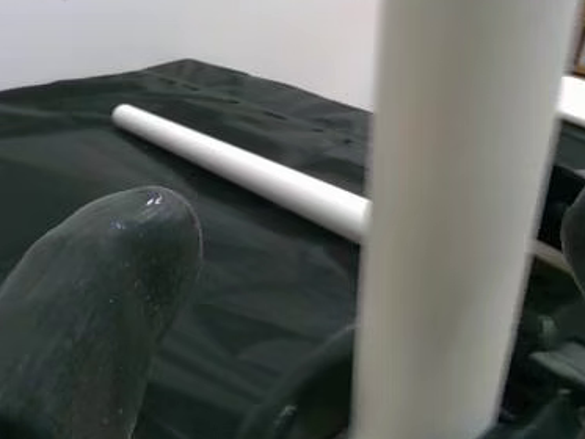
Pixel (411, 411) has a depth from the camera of 0.13 meters.
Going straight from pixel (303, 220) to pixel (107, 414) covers 0.48 meters.
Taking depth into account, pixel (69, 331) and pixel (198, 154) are 0.54 meters apart.
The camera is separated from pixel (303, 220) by 0.54 meters.
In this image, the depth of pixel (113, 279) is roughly 0.07 meters.
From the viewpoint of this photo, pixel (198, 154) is 0.60 meters away.
